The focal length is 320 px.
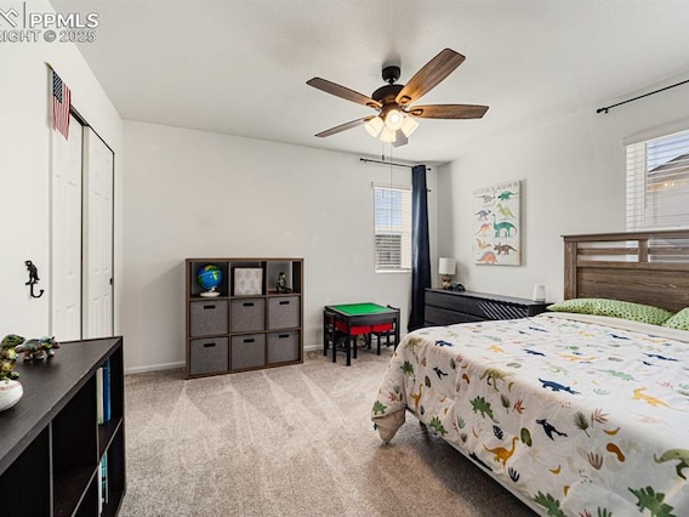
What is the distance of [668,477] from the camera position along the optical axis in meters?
0.94

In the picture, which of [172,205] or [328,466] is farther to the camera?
[172,205]

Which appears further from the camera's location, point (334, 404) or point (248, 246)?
point (248, 246)

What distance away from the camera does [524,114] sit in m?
3.28

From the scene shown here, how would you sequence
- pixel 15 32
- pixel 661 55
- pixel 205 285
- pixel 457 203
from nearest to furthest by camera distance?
1. pixel 15 32
2. pixel 661 55
3. pixel 205 285
4. pixel 457 203

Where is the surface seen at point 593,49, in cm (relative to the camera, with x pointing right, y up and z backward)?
(168, 141, -223)

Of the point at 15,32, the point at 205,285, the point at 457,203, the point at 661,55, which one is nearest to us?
the point at 15,32

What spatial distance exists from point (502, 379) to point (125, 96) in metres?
3.54

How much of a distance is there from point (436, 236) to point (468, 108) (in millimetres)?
2941

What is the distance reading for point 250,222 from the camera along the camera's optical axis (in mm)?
3816

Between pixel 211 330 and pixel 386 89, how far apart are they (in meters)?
2.70

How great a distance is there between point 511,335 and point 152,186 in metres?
3.60

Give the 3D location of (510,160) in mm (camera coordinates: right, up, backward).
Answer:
(1959, 1159, -3896)

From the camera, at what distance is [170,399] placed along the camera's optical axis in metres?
2.67

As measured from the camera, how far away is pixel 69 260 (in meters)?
2.08

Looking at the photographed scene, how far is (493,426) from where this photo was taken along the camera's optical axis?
1.52m

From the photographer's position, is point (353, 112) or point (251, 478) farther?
point (353, 112)

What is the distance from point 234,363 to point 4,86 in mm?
2726

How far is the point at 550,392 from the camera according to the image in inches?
52.4

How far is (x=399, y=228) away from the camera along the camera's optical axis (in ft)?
15.8

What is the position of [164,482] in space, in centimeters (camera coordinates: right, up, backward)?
(-97, -120, -171)

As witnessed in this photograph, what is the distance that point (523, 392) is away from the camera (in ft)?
4.61

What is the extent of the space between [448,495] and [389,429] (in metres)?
0.49
